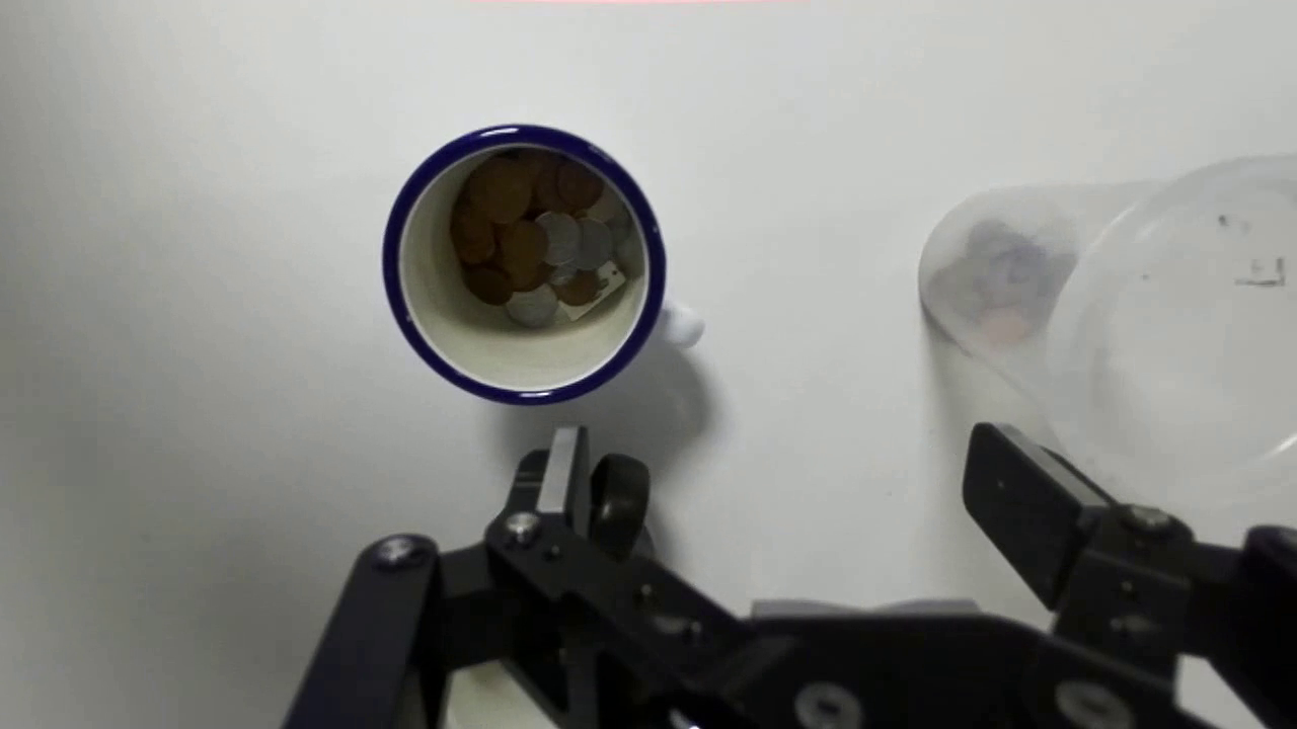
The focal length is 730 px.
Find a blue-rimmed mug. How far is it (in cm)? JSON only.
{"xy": [520, 366], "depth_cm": 27.6}
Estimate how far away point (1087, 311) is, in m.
0.178
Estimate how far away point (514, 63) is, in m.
0.293
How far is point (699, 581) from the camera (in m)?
0.370
